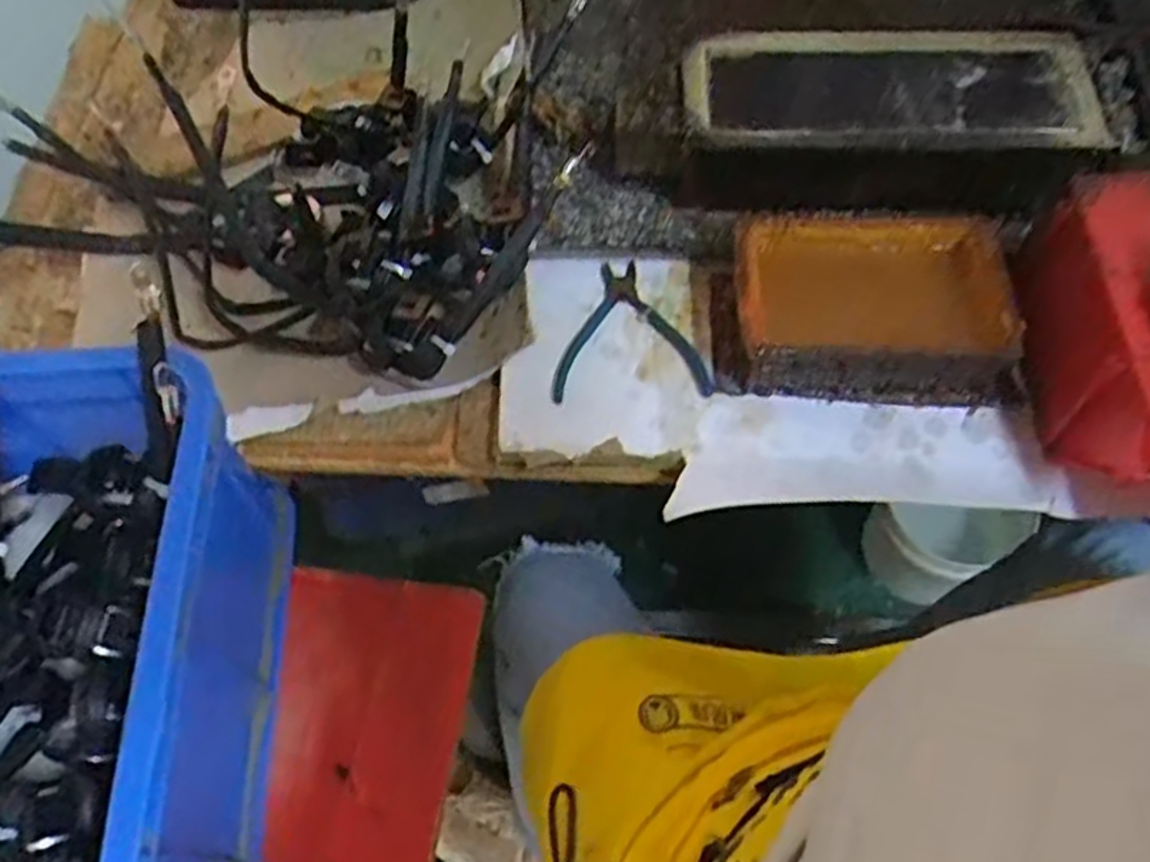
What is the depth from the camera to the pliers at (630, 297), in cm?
72.2
